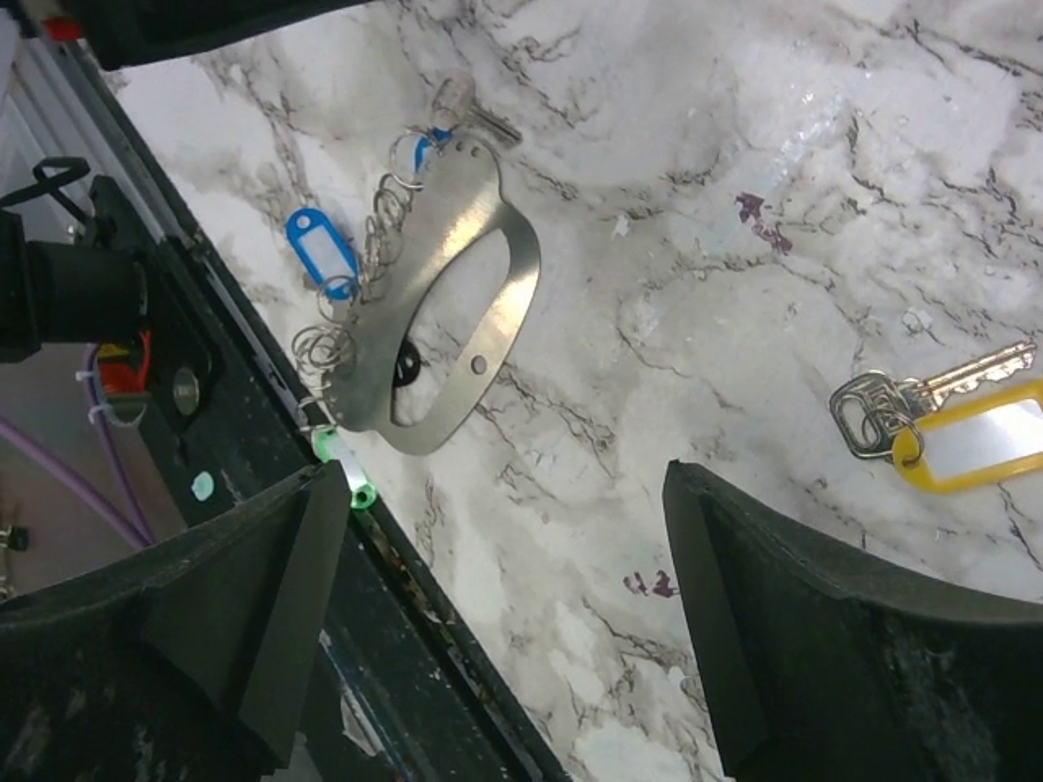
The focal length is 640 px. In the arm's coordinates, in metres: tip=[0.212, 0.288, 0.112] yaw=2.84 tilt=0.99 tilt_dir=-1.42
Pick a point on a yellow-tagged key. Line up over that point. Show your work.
Yellow-tagged key: at (986, 440)
Going straight down, the gripper lands at: (665, 443)
Offset right in the picture: about 0.095 m
Offset up in the picture: about 0.004 m
Picture right, in the arm's axes = (cos(yaw), sin(yaw)) = (cos(2.84), sin(2.84)) = (-0.955, 0.297)
Picture up, in the arm's axes = (-sin(yaw), cos(yaw)) = (-0.297, -0.955)
Move = offset right * picture right + offset up * picture up = 0.095 * (-0.955, 0.297) + 0.004 * (-0.297, -0.955) = (-0.092, 0.024) m
New position = tip + move = (0.212, 0.288) + (-0.092, 0.024) = (0.120, 0.312) m
Length of the move = sqrt((-0.092)^2 + 0.024^2) = 0.095 m
Already lined up (within 0.02 m)? 0.095 >= 0.02, so no
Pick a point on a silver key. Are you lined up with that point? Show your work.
Silver key: at (888, 406)
Going straight down, the gripper lands at: (665, 443)
Offset right in the picture: about 0.071 m
Offset up in the picture: about 0.014 m
Picture right, in the arm's axes = (cos(yaw), sin(yaw)) = (cos(2.84), sin(2.84)) = (-0.955, 0.297)
Picture up, in the arm's axes = (-sin(yaw), cos(yaw)) = (-0.297, -0.955)
Move = offset right * picture right + offset up * picture up = 0.071 * (-0.955, 0.297) + 0.014 * (-0.297, -0.955) = (-0.072, 0.008) m
New position = tip + move = (0.212, 0.288) + (-0.072, 0.008) = (0.140, 0.296) m
Length of the move = sqrt((-0.072)^2 + 0.008^2) = 0.072 m
Lined up (within 0.02 m)? 0.072 >= 0.02, so no
